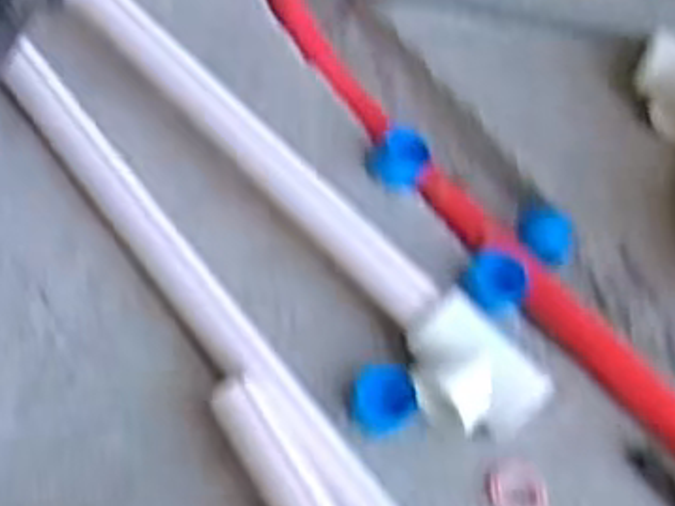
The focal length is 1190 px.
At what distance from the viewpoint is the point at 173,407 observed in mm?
573

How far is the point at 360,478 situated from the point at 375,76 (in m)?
0.28

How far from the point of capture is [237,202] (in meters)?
0.63

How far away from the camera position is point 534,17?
0.75 metres

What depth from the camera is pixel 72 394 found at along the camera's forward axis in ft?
1.85

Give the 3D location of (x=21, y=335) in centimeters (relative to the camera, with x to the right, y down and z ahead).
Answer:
(-15.6, 4.1, 57.4)

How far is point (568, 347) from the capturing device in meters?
0.62

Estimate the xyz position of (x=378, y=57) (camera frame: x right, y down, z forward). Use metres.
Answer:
(0.022, -0.117, 0.730)

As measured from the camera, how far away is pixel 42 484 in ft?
1.75

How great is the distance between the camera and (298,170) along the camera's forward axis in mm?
613

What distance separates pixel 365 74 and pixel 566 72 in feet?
0.37

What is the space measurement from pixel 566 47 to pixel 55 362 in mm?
360

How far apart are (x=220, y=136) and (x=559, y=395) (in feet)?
0.69

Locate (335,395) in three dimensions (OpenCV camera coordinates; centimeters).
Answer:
(-0.2, 7.0, 59.1)

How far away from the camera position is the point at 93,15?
63.5 cm

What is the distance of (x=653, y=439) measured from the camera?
1.964 feet

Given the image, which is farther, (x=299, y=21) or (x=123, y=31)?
(x=299, y=21)

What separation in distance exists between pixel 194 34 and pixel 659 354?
0.30 meters
